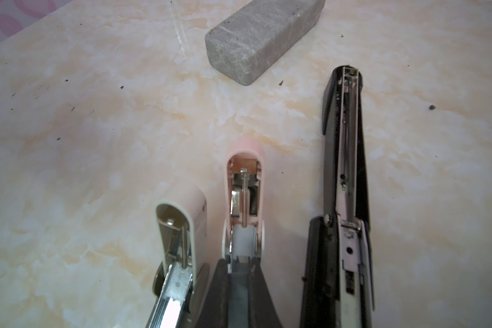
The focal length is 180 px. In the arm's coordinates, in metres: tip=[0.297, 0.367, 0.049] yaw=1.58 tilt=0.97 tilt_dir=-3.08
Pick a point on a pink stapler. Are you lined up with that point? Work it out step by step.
Pink stapler: at (245, 158)
Going straight down, the gripper lands at: (239, 270)
Error right in the picture ≈ 0.008 m
Error up in the picture ≈ 0.047 m
Picture right, in the arm's axes = (cos(yaw), sin(yaw)) = (cos(1.58), sin(1.58)) = (-0.009, 1.000)
Picture up, in the arm's axes = (-sin(yaw), cos(yaw)) = (-1.000, -0.009)
Move = error right × picture right + error up × picture up = 0.008 × (-0.009, 1.000) + 0.047 × (-1.000, -0.009) = (-0.047, 0.008) m
New position = tip + move = (0.297, 0.367) + (-0.047, 0.008) = (0.250, 0.375) m
Length of the move = √((-0.047)² + 0.008²) = 0.048 m
Lined up (within 0.02 m)? 0.048 ≥ 0.02, so no
